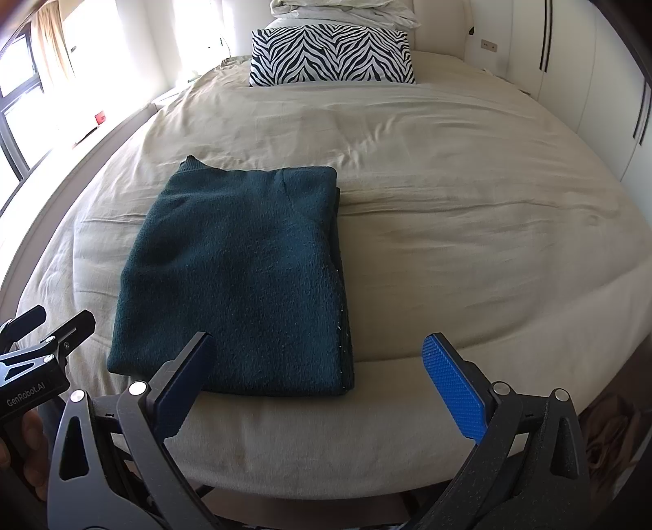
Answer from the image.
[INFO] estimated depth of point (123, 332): 6.9 inches
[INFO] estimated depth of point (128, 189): 14.7 inches
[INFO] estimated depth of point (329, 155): 14.9 inches
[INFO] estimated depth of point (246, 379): 6.4 inches
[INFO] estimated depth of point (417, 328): 7.9 inches
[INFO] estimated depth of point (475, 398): 2.3 inches
